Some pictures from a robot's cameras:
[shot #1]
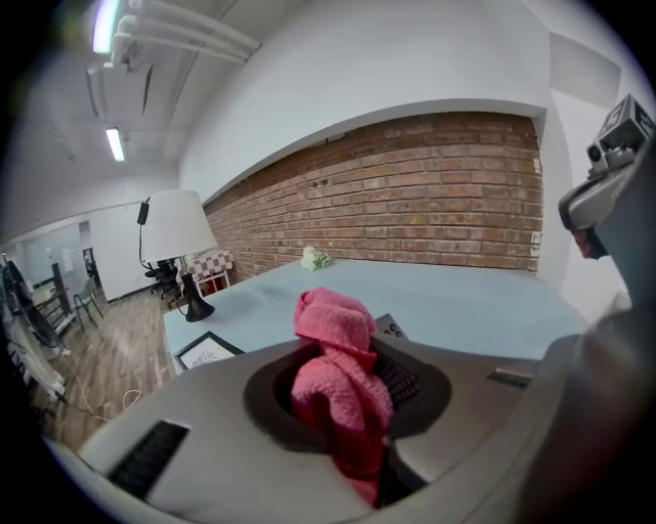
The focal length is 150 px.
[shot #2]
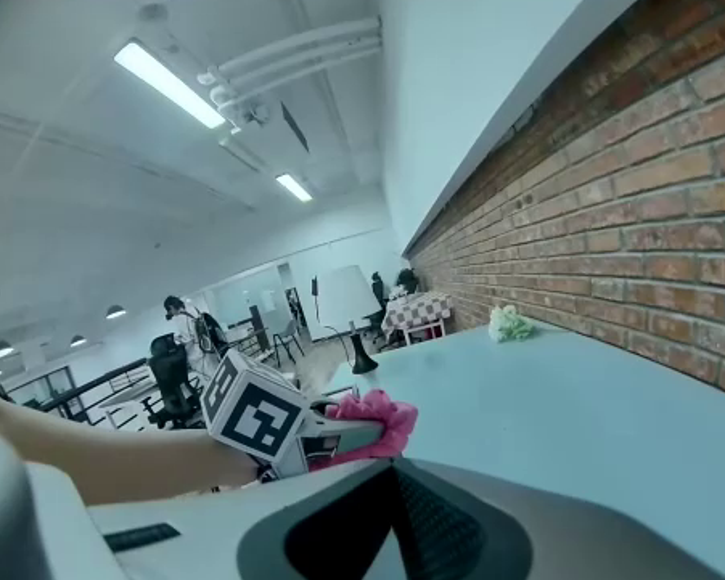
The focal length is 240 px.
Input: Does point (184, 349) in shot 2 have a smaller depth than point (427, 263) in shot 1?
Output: No.
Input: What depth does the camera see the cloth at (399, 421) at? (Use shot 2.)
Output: 10.3 inches.
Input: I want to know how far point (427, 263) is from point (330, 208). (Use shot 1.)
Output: 22.4 inches.
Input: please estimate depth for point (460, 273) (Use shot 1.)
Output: 19.7 inches.
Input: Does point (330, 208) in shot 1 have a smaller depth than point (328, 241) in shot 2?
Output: Yes.
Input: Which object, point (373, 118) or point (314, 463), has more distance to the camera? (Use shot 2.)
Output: Point (373, 118).
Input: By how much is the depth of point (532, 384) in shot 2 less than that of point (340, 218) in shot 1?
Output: 15.9 inches.
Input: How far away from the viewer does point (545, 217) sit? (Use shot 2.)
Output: 24.4 inches.
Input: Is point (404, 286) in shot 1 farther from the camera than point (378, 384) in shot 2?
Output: No.
